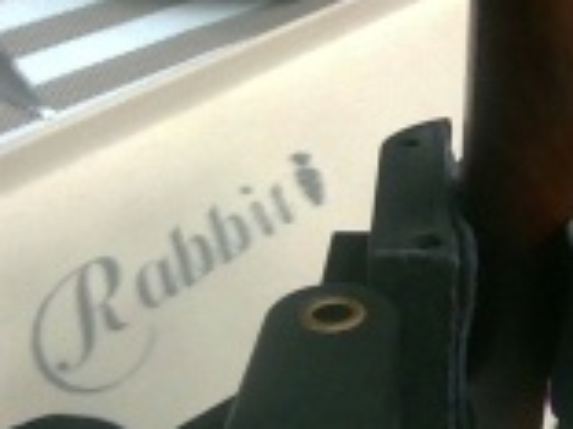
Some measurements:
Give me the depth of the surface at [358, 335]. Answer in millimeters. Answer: 70 millimeters
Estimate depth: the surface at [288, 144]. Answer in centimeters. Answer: 26.2 centimeters
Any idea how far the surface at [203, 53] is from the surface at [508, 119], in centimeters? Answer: 20.9 centimeters
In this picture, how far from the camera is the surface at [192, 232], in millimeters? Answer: 237 millimeters
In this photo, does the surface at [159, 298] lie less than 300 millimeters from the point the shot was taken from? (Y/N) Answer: Y
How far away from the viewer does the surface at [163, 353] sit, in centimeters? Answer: 21.6 centimeters
